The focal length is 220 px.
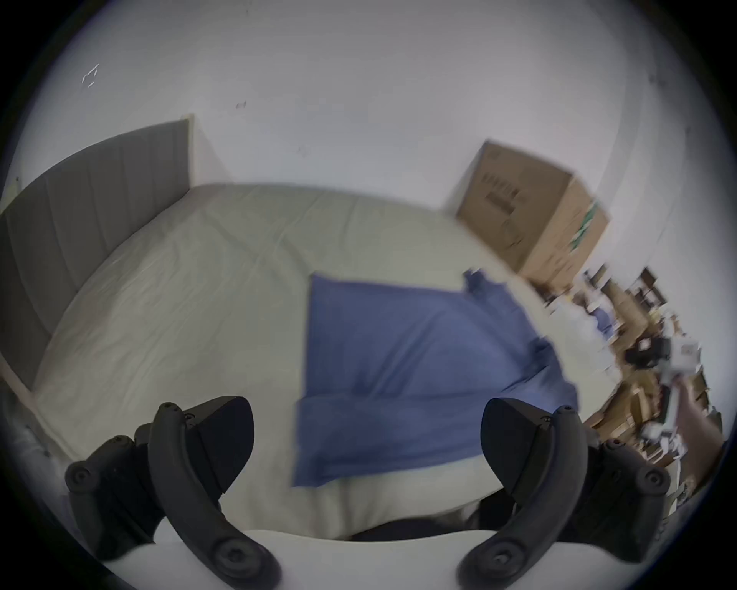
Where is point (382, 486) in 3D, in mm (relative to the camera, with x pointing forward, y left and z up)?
(212, -18, -248)

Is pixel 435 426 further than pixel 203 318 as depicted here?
No

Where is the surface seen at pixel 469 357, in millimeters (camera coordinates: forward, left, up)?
(406, -206, -125)

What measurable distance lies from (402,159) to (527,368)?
1.047 meters

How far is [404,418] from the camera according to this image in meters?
0.291

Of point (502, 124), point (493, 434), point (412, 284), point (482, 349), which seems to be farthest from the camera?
point (502, 124)

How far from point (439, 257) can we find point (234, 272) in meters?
0.609

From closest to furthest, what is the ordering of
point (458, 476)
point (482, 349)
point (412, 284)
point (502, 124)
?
point (458, 476) → point (482, 349) → point (412, 284) → point (502, 124)

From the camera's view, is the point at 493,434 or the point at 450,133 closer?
the point at 493,434

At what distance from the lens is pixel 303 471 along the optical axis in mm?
204

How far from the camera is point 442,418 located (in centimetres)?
29.9

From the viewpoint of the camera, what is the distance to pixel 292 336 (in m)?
0.351

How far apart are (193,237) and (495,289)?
3.047ft

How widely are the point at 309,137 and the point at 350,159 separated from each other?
0.232 metres

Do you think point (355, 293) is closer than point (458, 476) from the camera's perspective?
No

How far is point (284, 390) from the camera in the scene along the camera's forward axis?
280 millimetres

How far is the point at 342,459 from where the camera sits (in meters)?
0.228

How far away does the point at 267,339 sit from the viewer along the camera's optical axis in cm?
33.2

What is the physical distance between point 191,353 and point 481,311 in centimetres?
64.2

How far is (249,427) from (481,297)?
2.007 ft

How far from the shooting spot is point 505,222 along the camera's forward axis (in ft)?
2.731

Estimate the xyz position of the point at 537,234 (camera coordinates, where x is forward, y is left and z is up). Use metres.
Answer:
(0.662, -0.658, 0.240)

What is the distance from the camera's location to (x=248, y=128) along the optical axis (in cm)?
72.1
